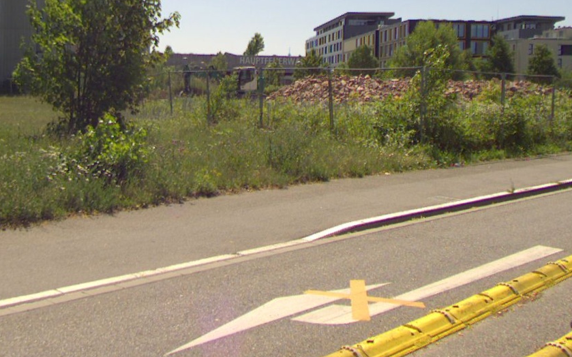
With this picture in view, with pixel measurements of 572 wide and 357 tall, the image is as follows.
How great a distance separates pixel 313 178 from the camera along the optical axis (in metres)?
11.2

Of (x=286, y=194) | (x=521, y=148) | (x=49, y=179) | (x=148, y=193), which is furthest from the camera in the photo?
(x=521, y=148)

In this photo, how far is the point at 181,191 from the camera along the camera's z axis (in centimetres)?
899

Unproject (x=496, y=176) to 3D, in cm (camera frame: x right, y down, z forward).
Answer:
(360, -7, 1269)

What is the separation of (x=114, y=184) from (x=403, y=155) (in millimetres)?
6754

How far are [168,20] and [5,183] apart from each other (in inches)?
357

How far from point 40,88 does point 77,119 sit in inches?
44.8

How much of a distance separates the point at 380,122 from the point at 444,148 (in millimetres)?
1425

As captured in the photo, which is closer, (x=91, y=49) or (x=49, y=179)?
(x=49, y=179)

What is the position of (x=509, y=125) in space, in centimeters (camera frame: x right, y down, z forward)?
(543, -134, 1791)

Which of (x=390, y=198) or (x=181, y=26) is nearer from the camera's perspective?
(x=390, y=198)

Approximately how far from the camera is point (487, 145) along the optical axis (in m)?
17.2

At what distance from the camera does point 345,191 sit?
33.3 ft

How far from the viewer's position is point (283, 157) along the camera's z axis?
11.3m

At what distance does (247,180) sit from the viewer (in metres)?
10.2

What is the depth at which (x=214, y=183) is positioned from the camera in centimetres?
964

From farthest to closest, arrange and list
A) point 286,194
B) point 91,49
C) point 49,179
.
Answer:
point 91,49 > point 286,194 > point 49,179

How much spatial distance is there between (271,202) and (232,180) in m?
1.19

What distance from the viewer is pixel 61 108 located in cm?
1579

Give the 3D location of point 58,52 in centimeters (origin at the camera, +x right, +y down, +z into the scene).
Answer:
(-517, -273, 1472)

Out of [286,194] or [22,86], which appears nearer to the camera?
[286,194]

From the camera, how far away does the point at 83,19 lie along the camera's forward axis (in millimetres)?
15314

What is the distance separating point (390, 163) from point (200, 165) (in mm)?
4412
